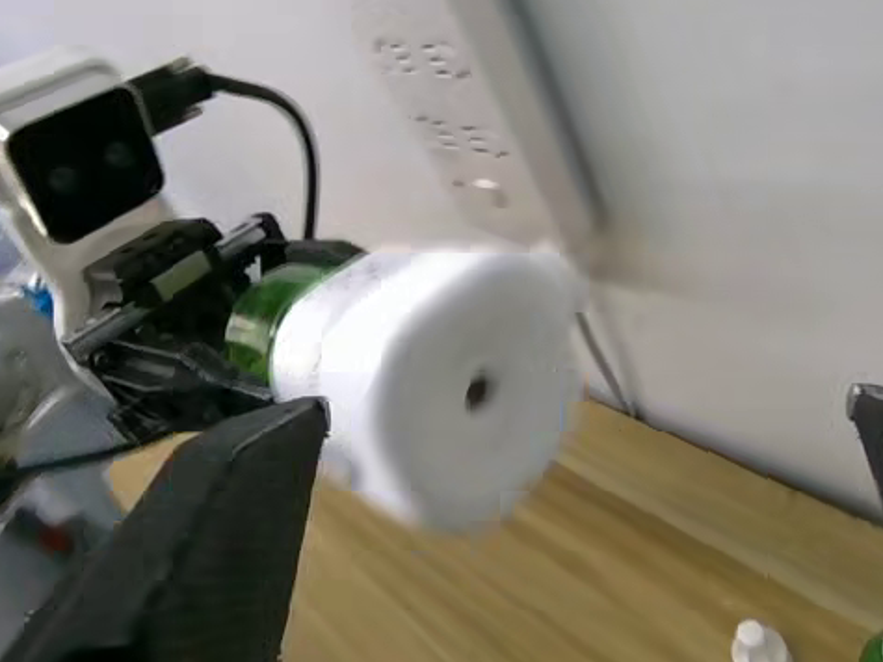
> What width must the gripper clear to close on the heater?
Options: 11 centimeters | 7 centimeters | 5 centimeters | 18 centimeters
7 centimeters
